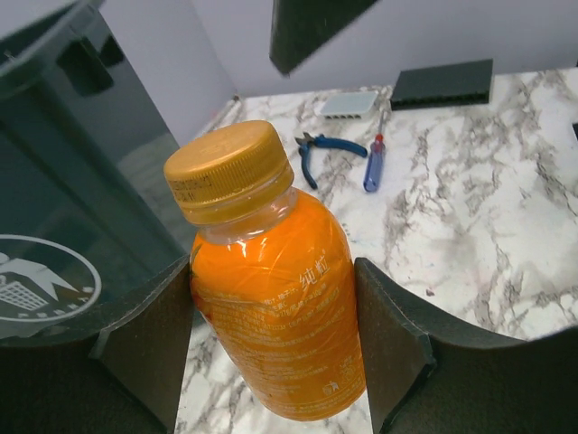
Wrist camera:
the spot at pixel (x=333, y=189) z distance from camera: 56.0 centimetres
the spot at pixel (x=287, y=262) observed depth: 11.2 centimetres
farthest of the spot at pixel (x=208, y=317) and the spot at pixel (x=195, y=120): the spot at pixel (x=195, y=120)
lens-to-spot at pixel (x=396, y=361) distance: 8.5 centimetres
